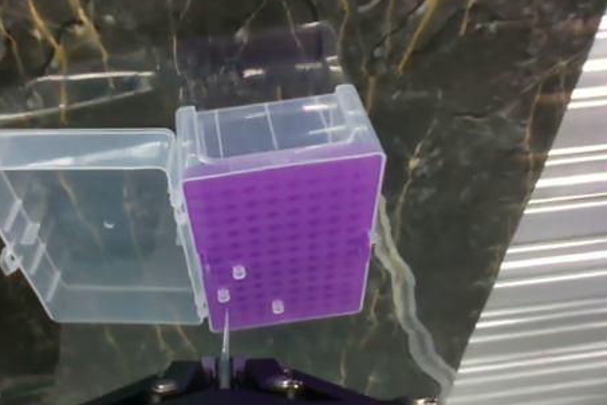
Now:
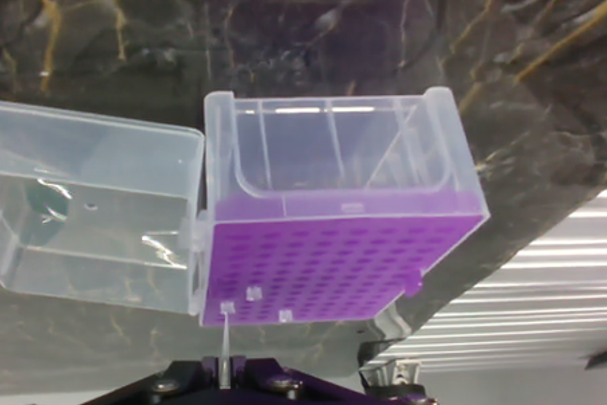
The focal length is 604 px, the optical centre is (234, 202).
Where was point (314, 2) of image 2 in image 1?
[227, 22]
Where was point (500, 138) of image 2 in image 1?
[417, 129]
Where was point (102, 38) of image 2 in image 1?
[95, 71]
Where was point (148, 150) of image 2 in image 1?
[134, 146]
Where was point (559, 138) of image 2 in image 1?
[466, 123]
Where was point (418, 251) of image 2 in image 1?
[352, 205]
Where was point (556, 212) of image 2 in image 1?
[511, 207]
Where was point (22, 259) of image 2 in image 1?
[64, 294]
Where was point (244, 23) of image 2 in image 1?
[186, 46]
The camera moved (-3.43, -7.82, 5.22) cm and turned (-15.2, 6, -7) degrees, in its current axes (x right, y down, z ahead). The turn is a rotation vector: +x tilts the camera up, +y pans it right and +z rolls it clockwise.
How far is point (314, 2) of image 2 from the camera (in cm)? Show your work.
Match in image 1: (227, 22)
Lens distortion: small
Without the rotation = (227, 22) rotated by (15.2, -6, 7) degrees = (194, -177)
Parallax in y = -177 − 2 = -179 px
Pixels from centre = -177 − 202 = -379 px
Depth = (focal length × move down − pixels from centre × move ahead) ÷ parallax = (604 × (-7.82) − (-379) × 5.22) ÷ (-179) = (-4723.28 − (-1978.38)) ÷ (-179) = -2744.9 ÷ (-179) = 15.3 cm
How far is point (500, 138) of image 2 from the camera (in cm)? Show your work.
Match in image 1: (417, 129)
Lens distortion: small
Without the rotation = (417, 129) rotated by (15.2, -6, 7) degrees = (377, -18)
Parallax in y = -18 − 138 = -156 px
Pixels from centre = -18 − 202 = -220 px
Depth = (focal length × move down − pixels from centre × move ahead) ÷ parallax = (604 × (-7.82) − (-220) × 5.22) ÷ (-156) = (-4723.28 − (-1148.4)) ÷ (-156) = -3574.88 ÷ (-156) = 22.9 cm
